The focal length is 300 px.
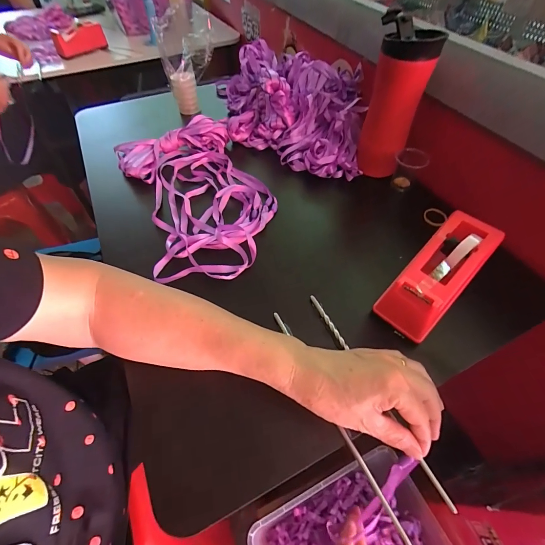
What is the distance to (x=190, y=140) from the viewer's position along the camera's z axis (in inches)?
21.54

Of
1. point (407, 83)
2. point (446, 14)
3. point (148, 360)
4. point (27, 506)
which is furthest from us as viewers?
point (446, 14)

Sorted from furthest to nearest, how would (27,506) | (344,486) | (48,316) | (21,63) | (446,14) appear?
(446,14)
(21,63)
(344,486)
(48,316)
(27,506)

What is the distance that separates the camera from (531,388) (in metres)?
0.451

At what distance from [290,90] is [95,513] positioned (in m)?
0.658

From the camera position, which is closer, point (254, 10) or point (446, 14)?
point (254, 10)

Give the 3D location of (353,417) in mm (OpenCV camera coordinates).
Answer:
(66, 119, 242)

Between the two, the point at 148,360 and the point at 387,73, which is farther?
the point at 387,73

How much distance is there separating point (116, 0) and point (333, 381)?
59.15 inches

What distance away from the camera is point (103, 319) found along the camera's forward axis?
27.6 centimetres

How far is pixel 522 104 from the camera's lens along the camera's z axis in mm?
485

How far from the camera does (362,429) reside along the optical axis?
9.77 inches

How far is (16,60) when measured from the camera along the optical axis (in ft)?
2.986

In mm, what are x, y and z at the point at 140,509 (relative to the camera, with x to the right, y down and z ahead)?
(-204, 367, 459)

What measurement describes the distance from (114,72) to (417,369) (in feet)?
5.272

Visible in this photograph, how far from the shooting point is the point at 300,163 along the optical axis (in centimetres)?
51.1

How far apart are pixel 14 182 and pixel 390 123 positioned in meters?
1.446

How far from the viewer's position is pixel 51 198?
149.4 cm

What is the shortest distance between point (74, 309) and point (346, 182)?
44.4 cm

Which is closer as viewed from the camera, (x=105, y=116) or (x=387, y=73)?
(x=387, y=73)

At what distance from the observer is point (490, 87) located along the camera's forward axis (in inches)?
17.68

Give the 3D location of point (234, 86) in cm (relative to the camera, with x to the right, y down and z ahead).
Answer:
(-8.3, -40.2, 64.1)

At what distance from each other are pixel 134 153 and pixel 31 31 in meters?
1.227
